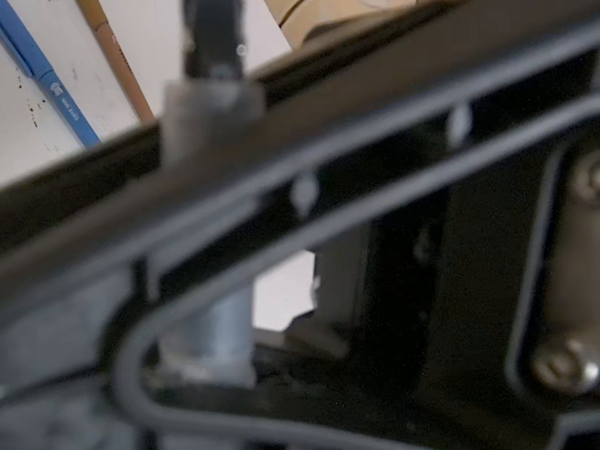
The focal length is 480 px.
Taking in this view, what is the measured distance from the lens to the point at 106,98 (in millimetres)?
366

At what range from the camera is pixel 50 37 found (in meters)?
0.347

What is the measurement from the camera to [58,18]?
1.174 feet

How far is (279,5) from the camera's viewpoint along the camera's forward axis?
0.645 metres

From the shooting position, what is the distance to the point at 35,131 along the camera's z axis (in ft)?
1.022

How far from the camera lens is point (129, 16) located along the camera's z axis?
0.413m
